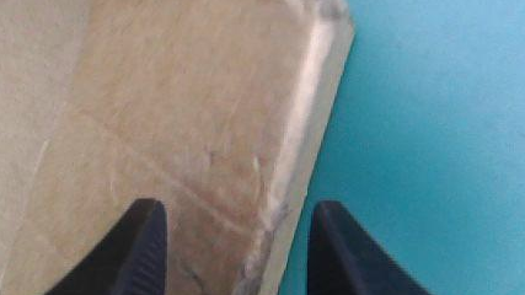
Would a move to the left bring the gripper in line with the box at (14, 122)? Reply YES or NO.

YES.

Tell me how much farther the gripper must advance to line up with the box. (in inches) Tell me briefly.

About 4.0 inches, forward only.

